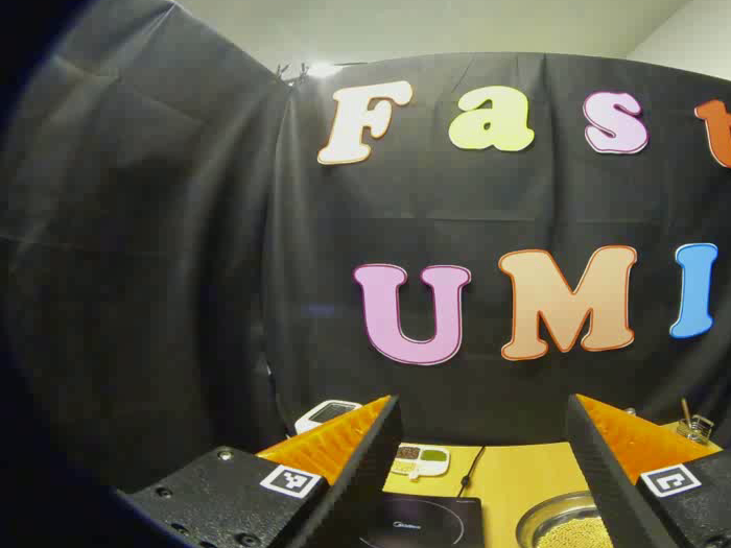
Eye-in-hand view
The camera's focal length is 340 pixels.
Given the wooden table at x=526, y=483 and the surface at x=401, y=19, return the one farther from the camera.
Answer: Farther: the surface at x=401, y=19
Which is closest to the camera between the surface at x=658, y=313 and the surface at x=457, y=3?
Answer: That would be the surface at x=658, y=313.
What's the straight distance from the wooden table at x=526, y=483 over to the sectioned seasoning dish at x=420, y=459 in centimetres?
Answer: About 27.1 centimeters, straight-line.
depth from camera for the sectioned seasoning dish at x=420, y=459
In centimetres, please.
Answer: Approximately 72.5 centimeters.
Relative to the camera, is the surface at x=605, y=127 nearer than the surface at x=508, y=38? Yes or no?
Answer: yes
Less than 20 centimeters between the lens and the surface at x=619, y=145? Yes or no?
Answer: no
